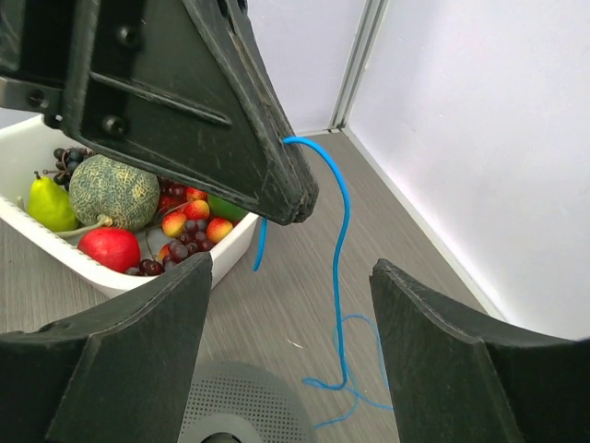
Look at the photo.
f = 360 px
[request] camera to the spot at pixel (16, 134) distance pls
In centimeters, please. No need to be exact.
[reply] 48cm.
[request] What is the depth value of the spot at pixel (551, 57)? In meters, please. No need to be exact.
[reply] 0.47m.
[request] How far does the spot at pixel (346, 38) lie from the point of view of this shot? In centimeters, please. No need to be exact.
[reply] 75cm.
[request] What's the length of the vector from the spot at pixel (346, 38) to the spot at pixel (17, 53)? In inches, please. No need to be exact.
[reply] 29in.
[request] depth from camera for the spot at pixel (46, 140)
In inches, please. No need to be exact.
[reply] 20in.
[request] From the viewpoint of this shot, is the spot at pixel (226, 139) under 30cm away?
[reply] Yes.
